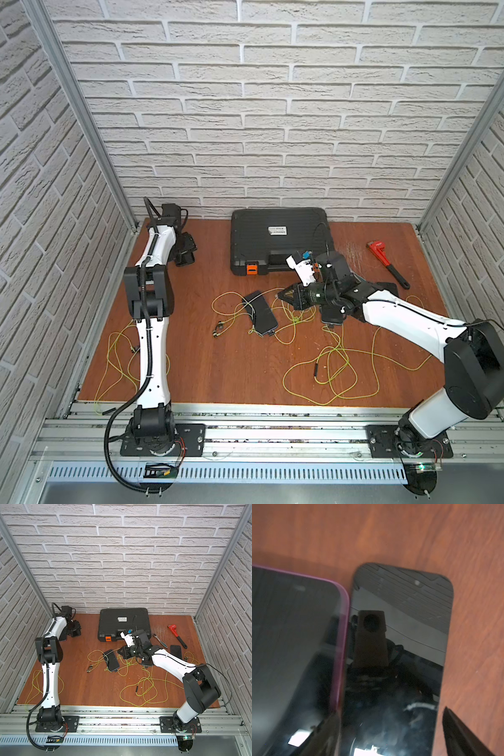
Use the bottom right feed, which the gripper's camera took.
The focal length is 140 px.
Operator: Is the purple-edged phone seen at <280, 646> within a radius of 40 mm around the gripper fingertips?
Robot: No
